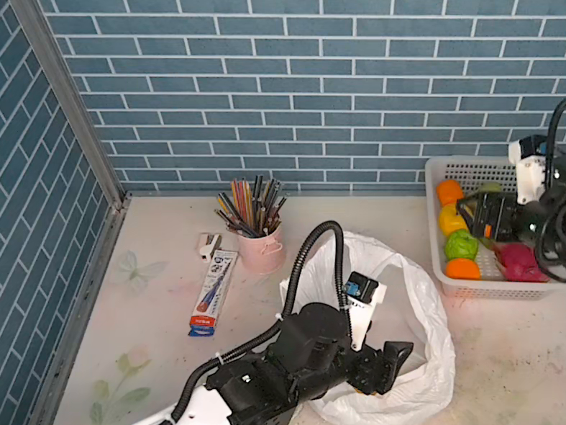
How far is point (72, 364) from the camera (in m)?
0.970
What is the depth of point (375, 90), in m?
1.059
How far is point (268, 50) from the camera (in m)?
0.993
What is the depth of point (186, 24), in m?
0.950
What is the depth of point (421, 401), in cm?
83.1
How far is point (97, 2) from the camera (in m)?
0.923
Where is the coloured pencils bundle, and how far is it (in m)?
(242, 205), 1.030 m
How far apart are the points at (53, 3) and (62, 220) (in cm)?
39.6
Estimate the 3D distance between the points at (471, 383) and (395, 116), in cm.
55.1
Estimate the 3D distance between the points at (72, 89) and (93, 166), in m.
0.196
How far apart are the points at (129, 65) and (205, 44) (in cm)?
15.9
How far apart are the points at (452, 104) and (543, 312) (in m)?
0.456
